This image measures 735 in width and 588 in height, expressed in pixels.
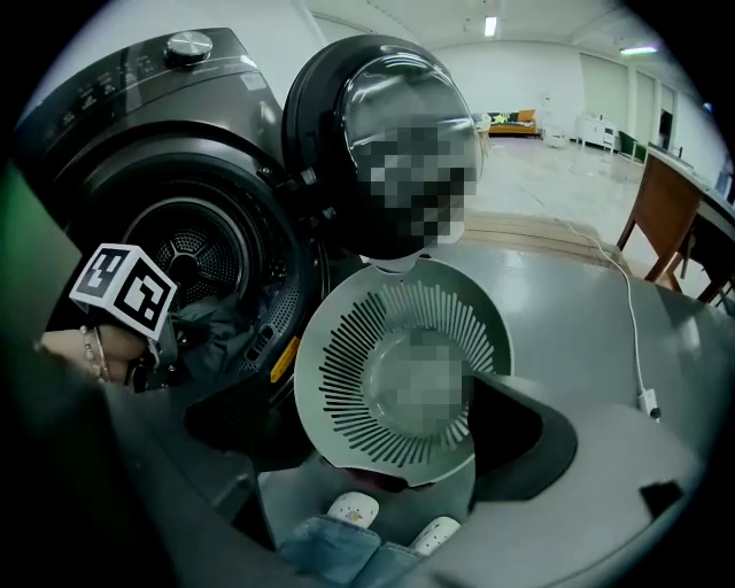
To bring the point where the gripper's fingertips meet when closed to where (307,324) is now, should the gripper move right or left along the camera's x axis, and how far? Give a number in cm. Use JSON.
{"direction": "left", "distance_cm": 11.1}

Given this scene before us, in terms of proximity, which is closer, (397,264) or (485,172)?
(397,264)

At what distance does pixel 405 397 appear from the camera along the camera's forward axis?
0.424 m

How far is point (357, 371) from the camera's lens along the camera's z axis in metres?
0.450

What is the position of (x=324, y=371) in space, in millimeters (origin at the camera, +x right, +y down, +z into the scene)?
(-86, 165, 333)

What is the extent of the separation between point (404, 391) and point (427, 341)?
15.6cm

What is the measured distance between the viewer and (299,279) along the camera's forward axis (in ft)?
1.059

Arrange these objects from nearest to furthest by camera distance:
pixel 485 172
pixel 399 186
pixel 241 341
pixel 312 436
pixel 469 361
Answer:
1. pixel 312 436
2. pixel 399 186
3. pixel 241 341
4. pixel 469 361
5. pixel 485 172

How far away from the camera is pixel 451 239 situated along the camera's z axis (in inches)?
31.50

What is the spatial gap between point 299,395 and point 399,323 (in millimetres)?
326

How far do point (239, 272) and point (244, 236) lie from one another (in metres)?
0.145

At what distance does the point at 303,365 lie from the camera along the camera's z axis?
28.1 centimetres

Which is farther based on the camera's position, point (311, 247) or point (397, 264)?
point (397, 264)

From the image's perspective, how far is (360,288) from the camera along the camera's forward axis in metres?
0.373

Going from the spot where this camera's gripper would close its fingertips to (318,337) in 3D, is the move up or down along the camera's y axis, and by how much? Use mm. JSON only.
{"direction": "down", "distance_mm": 38}

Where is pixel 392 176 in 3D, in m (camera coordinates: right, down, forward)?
(0.040, -0.175, 0.235)

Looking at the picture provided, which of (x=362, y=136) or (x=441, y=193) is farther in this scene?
(x=441, y=193)

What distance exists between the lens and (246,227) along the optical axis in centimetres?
53.6

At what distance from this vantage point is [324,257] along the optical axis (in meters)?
0.336

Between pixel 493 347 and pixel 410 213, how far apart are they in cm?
25.5

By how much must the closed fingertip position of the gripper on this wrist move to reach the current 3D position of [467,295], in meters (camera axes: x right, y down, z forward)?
(0.180, -0.045, 0.164)

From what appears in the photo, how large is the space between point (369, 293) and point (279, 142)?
326 mm

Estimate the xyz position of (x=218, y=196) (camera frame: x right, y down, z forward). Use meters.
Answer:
(-0.487, -0.312, 0.427)

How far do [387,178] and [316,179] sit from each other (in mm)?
106

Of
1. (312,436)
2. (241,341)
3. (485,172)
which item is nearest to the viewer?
(312,436)

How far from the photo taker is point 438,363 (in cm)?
44.6

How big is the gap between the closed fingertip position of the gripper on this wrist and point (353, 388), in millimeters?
351
